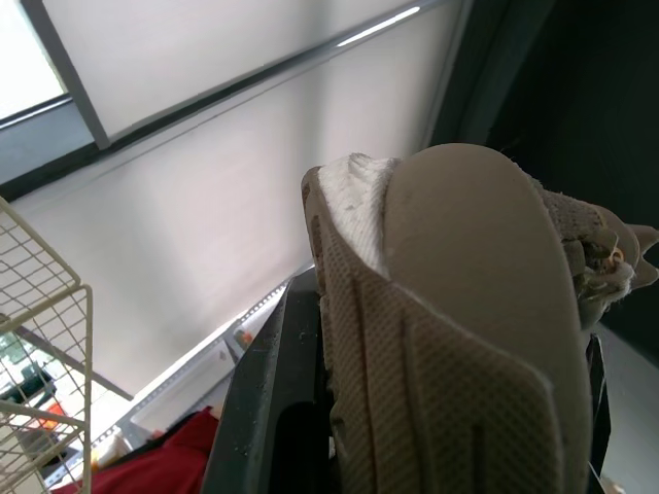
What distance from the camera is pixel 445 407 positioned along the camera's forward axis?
57 millimetres

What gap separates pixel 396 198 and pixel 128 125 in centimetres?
106.8

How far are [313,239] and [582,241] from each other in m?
0.06

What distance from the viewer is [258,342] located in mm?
70

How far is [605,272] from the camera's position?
81 millimetres

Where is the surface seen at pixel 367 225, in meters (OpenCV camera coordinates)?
(0.006, -0.003, 0.067)

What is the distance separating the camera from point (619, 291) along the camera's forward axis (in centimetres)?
8.1

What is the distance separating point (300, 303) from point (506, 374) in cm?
3.6

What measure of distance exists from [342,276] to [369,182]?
0.02m

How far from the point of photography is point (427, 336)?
59 mm

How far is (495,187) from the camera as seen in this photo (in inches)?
2.75

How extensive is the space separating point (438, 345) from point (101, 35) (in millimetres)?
1000

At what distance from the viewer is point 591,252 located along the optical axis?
8.2cm

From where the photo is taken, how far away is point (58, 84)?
2.948 ft

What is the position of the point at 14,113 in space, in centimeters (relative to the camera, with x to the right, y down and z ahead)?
(-69.6, -29.2, 88.3)

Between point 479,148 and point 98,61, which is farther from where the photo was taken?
point 98,61

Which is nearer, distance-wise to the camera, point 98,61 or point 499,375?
point 499,375

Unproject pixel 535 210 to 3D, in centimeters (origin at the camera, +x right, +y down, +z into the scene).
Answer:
(3.4, -0.6, 6.8)

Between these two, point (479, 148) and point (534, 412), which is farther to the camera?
point (479, 148)

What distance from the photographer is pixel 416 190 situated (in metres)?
0.07

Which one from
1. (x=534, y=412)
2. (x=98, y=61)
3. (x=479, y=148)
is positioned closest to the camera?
(x=534, y=412)

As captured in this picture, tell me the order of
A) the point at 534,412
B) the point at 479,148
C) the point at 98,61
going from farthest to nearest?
the point at 98,61 > the point at 479,148 > the point at 534,412
